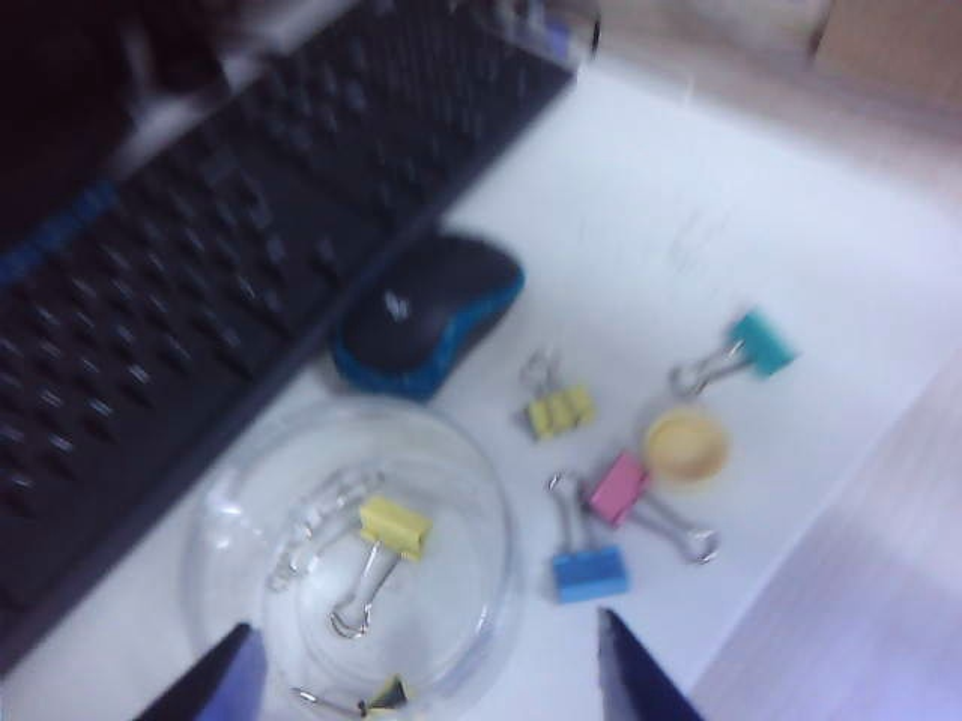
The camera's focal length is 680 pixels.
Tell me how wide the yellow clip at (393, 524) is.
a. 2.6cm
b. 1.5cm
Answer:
b
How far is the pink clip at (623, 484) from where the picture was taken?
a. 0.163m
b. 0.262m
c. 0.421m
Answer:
b
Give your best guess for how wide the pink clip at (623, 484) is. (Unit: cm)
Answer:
1.5cm.
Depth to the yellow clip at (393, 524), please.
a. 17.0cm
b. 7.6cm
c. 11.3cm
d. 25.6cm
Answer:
d
